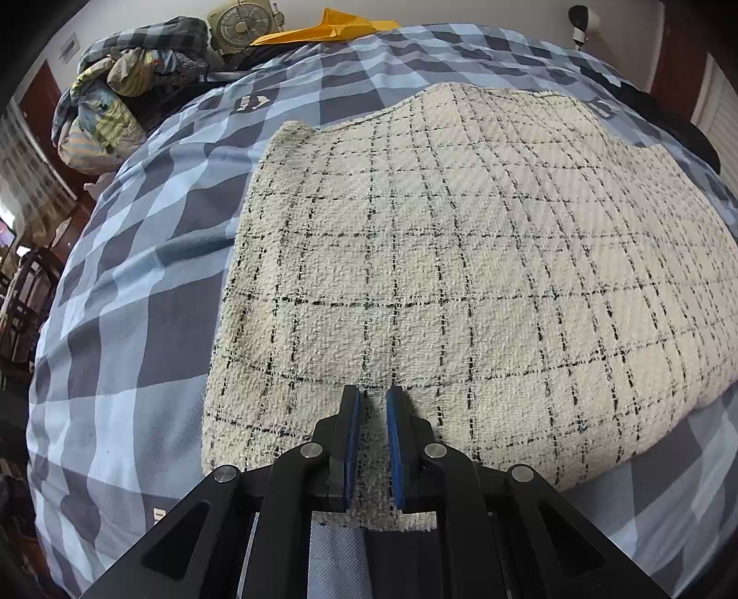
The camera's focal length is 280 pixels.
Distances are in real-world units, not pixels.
1. Distance, the spot at pixel (493, 136) to the spot at pixel (537, 100)?
about 13.5 centimeters
2. Tell me the distance from the viewpoint to the spot at pixel (267, 474).
about 7.2 centimeters
3. How far from the spot at pixel (324, 472) is the spot at pixel (267, 474)?
about 1.8 centimeters
4. Estimate, in the real 3D scene, the distance from the spot at pixel (368, 455) to the spot at pixel (518, 219).
about 14.5 centimeters
5. Need depth of the spot at pixel (537, 100) from the camera.
about 20.7 centimeters
6. Along the viewing direction, how far away is the spot at pixel (358, 387)?
about 11.9 centimeters
7. The spot at pixel (493, 136) and the spot at pixel (324, 472): which is further from the camera?
the spot at pixel (493, 136)
8. Would you say the spot at pixel (518, 219) is behind the spot at pixel (368, 455), depth-wise, from the camera's view? Write 1 for yes and 0 for no.
1
